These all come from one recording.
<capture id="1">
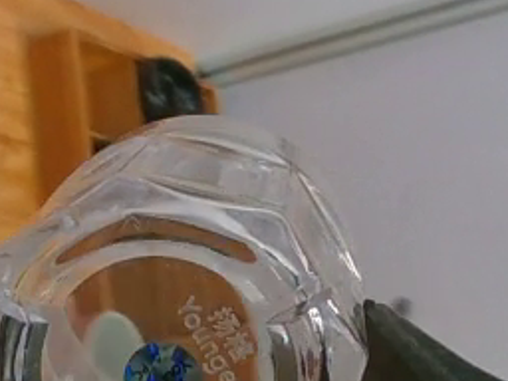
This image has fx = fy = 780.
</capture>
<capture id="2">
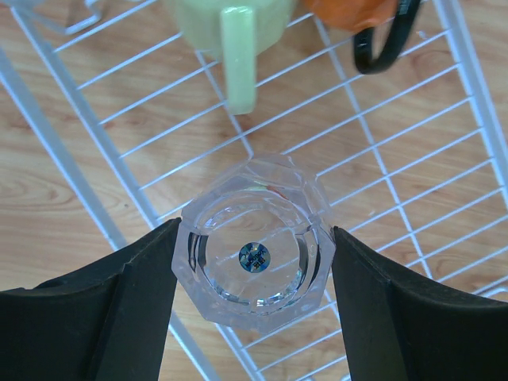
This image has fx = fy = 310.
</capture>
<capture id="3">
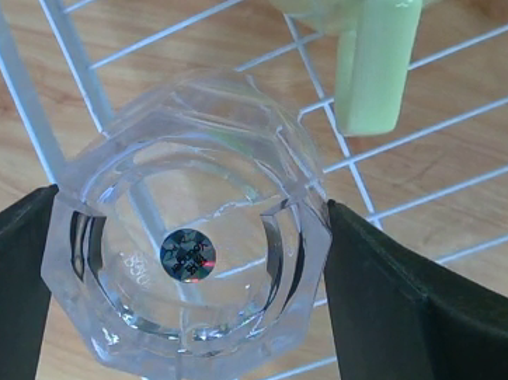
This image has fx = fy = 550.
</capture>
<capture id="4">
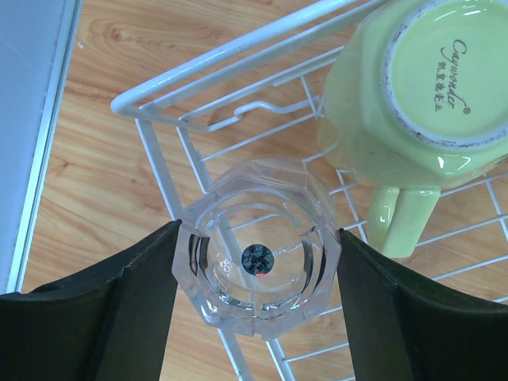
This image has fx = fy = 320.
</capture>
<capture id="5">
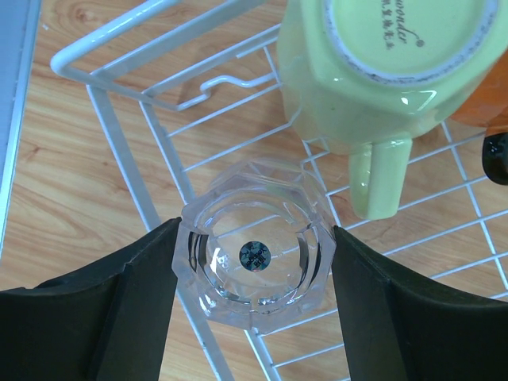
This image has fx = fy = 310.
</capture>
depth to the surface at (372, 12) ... 9.0 centimetres
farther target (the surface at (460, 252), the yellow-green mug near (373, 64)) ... The surface at (460, 252)
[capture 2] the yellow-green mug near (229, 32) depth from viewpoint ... 13.7 centimetres
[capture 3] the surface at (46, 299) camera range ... 13.1 centimetres
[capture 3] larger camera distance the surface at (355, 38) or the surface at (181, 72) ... The surface at (181, 72)
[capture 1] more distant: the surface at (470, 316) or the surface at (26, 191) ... The surface at (470, 316)
